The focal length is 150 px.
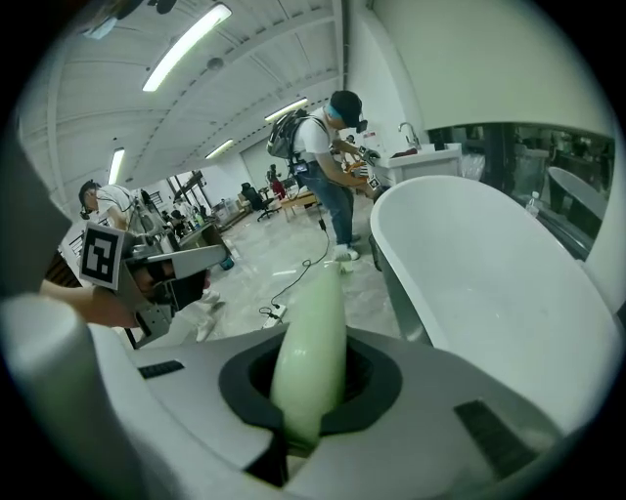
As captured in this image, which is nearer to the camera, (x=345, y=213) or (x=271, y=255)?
(x=345, y=213)

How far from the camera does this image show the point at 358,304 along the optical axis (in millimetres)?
953

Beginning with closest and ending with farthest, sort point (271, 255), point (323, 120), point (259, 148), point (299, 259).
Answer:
point (323, 120), point (299, 259), point (271, 255), point (259, 148)

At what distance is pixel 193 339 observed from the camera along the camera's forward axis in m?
1.086

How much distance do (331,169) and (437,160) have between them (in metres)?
0.688

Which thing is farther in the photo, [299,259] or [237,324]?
[299,259]

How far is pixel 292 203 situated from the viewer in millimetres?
2744

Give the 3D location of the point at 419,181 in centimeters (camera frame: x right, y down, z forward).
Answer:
(53.7, -34.2, 62.2)

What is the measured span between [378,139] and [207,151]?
508.8cm

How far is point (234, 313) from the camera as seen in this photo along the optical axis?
4.091 feet

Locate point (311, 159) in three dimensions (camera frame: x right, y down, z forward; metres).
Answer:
(-0.022, -0.680, 1.034)

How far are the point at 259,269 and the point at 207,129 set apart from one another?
4.024 meters

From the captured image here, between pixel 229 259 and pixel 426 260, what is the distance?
2.510 meters

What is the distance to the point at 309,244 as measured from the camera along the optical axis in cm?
190.0

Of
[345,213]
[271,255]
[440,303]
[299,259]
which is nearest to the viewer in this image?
[440,303]

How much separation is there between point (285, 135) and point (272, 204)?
3.772 meters

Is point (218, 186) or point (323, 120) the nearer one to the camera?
point (323, 120)

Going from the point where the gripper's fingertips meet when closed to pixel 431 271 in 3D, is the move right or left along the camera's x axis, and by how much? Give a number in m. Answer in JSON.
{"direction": "right", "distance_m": 0.629}

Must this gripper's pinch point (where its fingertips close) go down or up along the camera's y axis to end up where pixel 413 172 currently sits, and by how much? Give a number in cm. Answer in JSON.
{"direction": "up", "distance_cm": 50.7}

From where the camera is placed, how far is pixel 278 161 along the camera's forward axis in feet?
14.655

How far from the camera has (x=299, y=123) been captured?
0.861m

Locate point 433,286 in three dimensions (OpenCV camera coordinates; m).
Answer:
(0.645, 0.211, 0.652)

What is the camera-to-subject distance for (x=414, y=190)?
2.055 feet

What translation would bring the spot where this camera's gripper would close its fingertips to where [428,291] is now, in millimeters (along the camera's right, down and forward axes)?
(617, 182, 544)

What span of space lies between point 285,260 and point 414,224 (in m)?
1.455

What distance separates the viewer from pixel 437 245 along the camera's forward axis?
628 millimetres

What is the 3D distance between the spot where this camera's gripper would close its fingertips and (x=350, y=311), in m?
0.939
